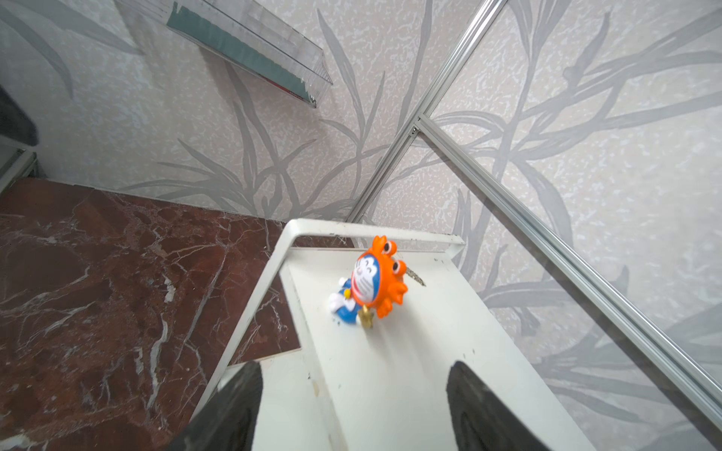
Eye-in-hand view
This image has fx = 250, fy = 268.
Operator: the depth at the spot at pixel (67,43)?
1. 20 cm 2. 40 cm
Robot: 2
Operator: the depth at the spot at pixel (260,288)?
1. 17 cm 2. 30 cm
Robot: 1
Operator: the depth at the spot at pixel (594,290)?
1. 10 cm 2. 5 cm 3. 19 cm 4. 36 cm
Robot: 4
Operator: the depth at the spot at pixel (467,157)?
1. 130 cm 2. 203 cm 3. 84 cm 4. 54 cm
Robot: 4
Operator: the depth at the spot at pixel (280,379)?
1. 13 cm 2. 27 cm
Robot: 2
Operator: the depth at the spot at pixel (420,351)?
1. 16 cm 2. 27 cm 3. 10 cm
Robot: 1
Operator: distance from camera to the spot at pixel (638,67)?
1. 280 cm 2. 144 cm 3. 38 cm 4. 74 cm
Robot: 3
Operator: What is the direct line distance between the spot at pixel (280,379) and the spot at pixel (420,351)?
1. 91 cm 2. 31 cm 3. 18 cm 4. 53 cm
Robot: 3
